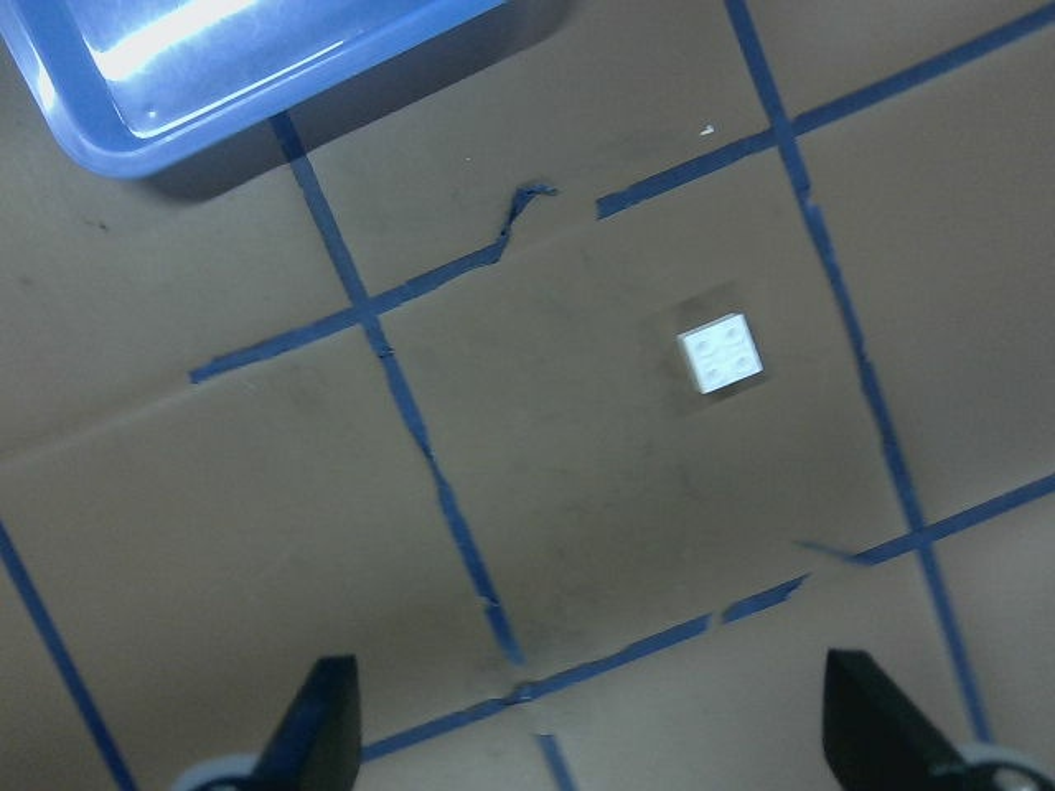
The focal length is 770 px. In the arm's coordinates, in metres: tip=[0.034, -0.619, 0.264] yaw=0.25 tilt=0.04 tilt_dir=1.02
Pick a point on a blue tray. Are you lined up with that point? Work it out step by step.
Blue tray: at (140, 83)
Going straight down, the gripper lands at: (541, 460)
Gap right in the image ≈ -0.202 m
Gap up in the image ≈ 0.204 m
Image right, in the arm's axes = (cos(yaw), sin(yaw)) = (cos(0.25), sin(0.25)) = (0.969, 0.247)
Image up, in the arm's axes = (-sin(yaw), cos(yaw)) = (-0.247, 0.969)
Move = gap right * image right + gap up * image up = -0.202 * (0.969, 0.247) + 0.204 * (-0.247, 0.969) = (-0.246, 0.148) m
New position = tip + move = (0.034, -0.619) + (-0.246, 0.148) = (-0.212, -0.471) m
Length of the move = sqrt((-0.246)^2 + 0.148^2) = 0.287 m
Lined up (within 0.02 m)? 0.287 >= 0.02, so no
